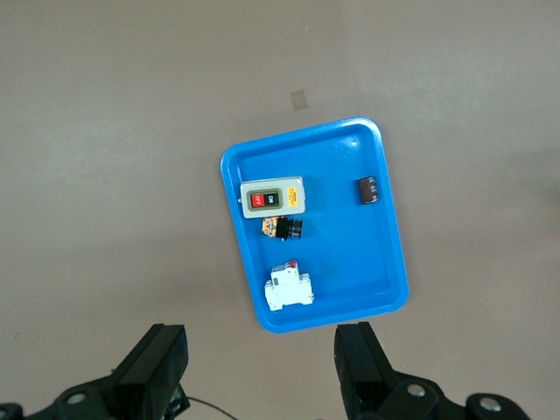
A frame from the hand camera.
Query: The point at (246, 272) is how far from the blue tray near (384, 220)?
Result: Roughly 0.250 meters.
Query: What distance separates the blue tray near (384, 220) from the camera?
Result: Roughly 0.567 meters.
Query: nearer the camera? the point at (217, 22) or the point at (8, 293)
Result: The point at (217, 22).
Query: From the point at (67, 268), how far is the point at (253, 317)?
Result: Roughly 0.357 meters.
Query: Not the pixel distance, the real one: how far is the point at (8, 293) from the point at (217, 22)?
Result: Roughly 0.630 meters.
